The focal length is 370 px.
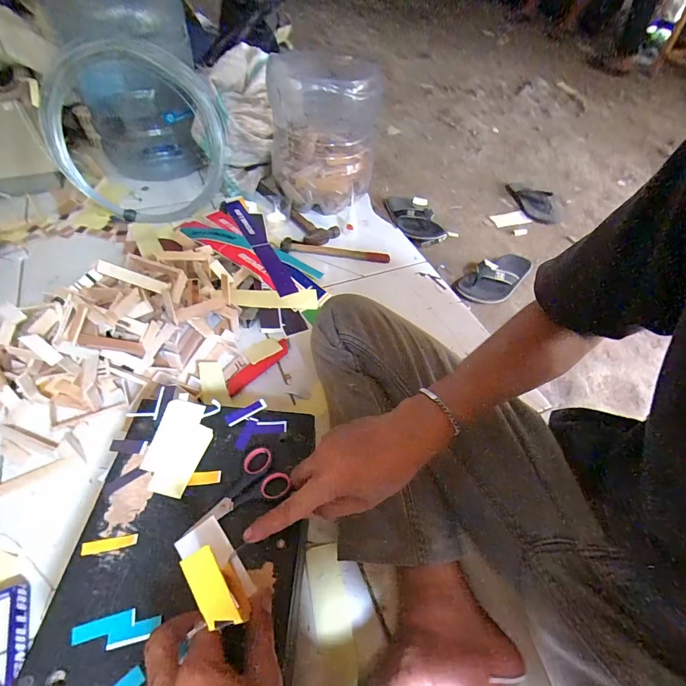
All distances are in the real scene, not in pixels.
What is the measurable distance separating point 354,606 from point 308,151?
0.81 metres

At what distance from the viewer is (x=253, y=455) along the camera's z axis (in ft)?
1.30

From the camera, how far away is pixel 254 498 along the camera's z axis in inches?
14.70

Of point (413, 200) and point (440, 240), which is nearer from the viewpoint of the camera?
point (440, 240)

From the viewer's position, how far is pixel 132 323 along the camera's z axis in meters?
0.54

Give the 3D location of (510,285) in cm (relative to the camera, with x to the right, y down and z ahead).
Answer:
(43.3, -14.9, 97.1)

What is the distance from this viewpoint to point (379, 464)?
329 millimetres

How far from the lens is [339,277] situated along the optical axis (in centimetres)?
78.7

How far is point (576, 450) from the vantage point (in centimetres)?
36.1

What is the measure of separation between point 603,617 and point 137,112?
3.413ft

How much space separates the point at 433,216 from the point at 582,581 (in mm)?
970

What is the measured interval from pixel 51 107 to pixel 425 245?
90.0cm

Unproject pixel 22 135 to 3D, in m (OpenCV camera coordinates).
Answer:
(-0.628, -0.407, 0.733)

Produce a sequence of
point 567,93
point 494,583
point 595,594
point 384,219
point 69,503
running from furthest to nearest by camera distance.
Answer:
point 567,93
point 384,219
point 69,503
point 494,583
point 595,594

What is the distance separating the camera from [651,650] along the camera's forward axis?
0.835ft

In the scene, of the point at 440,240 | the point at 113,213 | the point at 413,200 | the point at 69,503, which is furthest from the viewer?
the point at 413,200

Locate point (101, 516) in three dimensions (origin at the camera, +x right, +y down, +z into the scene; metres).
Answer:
(-0.231, 0.166, 0.358)

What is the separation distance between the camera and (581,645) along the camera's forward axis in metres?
0.29

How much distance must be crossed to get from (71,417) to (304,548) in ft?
1.27

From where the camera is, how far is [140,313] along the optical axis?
0.55 m

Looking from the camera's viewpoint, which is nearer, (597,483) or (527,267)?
(597,483)

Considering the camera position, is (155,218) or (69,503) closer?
(69,503)

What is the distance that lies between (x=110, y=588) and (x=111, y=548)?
0.106 feet
